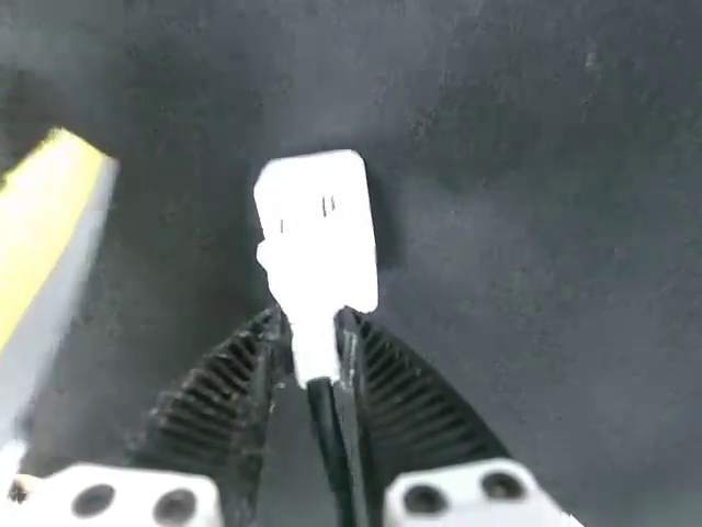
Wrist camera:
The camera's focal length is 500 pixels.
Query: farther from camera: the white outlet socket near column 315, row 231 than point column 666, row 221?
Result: nope
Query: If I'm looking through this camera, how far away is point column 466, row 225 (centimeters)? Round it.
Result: approximately 16 centimeters
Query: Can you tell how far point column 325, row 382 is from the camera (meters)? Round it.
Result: approximately 0.13 meters
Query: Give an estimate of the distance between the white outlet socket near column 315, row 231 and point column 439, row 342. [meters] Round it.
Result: approximately 0.08 meters
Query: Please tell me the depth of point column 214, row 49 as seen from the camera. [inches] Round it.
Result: approximately 5 inches
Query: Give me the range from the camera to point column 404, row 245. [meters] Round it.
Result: approximately 0.16 meters
